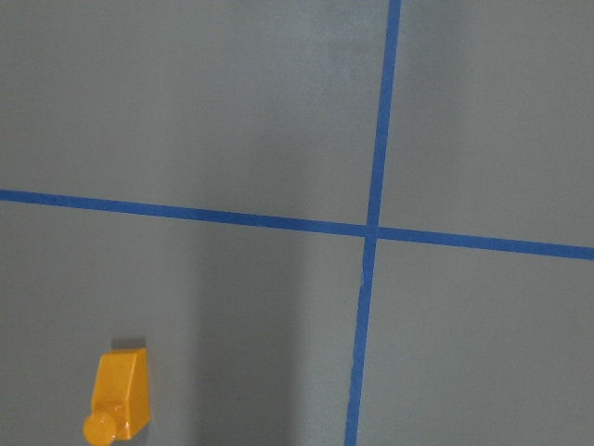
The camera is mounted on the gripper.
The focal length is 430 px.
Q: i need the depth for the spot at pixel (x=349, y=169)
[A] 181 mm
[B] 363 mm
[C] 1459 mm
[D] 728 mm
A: B
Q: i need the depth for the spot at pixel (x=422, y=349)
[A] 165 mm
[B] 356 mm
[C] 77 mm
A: B
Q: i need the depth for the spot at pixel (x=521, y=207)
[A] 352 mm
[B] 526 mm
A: A
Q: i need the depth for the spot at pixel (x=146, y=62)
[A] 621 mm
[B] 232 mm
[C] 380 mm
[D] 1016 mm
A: C
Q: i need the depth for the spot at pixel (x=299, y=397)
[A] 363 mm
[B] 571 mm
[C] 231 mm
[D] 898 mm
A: A
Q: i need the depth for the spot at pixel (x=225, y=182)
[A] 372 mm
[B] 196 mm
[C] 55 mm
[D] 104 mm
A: A
